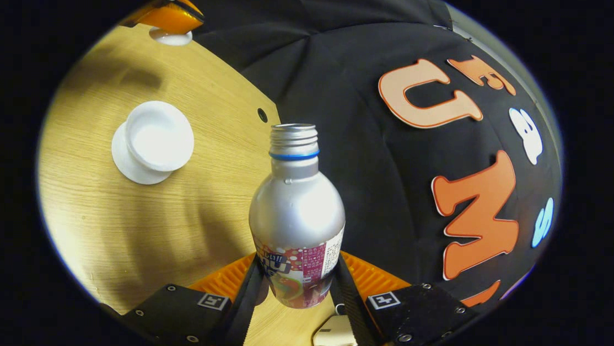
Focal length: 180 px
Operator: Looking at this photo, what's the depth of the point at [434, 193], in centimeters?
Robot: ~37 cm
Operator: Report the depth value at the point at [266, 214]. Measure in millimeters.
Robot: ~92 mm
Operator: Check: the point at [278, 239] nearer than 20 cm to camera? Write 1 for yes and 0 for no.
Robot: 1
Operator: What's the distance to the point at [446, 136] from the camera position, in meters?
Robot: ~0.35 m
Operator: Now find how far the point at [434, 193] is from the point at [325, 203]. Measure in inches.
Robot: ~17 in
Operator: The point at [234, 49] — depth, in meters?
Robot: ~0.49 m
